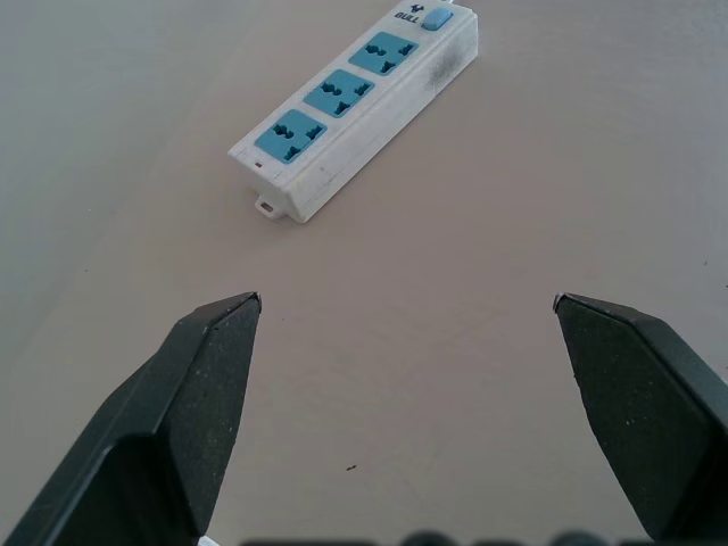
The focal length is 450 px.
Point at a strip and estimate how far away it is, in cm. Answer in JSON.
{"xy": [358, 107], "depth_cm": 25.5}
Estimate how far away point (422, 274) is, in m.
0.244
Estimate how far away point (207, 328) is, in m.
0.076
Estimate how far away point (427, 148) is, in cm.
28.4
